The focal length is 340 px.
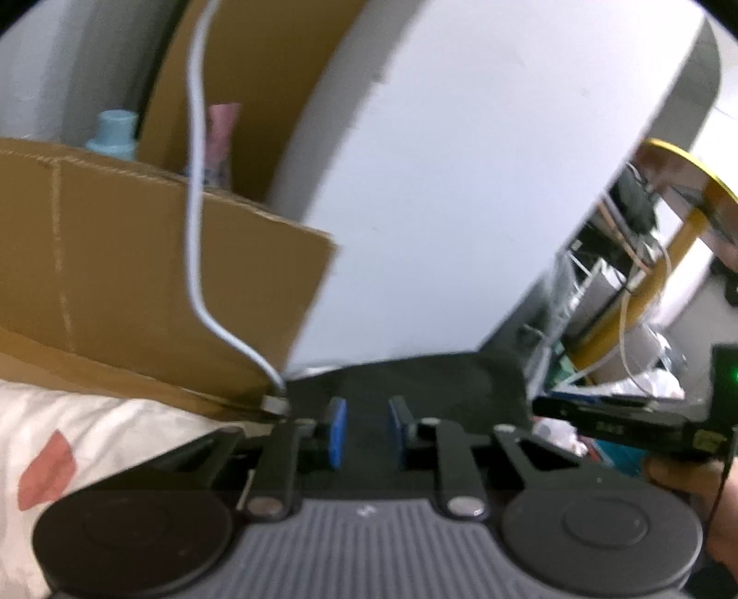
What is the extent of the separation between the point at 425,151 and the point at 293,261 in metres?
0.114

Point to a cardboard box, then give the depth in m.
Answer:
(138, 276), 0.211 m

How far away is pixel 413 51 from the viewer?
0.151 meters

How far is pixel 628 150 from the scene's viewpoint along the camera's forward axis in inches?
8.54

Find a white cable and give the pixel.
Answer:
(196, 230)

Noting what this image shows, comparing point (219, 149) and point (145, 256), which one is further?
point (219, 149)

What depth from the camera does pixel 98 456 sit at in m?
0.204

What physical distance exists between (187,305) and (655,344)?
1.204 metres

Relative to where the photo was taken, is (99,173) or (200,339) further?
(200,339)

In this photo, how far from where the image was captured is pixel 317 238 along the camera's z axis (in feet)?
0.712

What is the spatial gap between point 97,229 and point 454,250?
27.5cm

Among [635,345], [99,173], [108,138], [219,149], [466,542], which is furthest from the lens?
[635,345]

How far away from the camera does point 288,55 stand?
0.373 metres

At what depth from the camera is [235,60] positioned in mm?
355

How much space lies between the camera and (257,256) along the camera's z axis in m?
0.216

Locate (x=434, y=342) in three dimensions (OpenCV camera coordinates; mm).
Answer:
(64, 24, 329)

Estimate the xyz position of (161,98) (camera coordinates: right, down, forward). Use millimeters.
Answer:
(-316, -333, 362)

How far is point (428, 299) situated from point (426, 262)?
0.128 ft

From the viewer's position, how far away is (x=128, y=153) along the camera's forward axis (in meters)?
0.221
